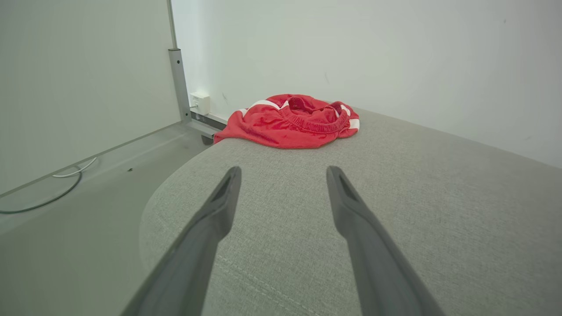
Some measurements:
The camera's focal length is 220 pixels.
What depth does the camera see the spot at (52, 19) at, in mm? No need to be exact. 494 millimeters
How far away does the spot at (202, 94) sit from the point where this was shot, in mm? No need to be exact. 991 millimeters
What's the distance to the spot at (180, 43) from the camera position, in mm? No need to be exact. 937 millimeters
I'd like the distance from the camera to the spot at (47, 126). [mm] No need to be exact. 554 millimeters
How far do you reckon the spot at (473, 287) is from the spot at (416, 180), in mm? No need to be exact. 135 millimeters
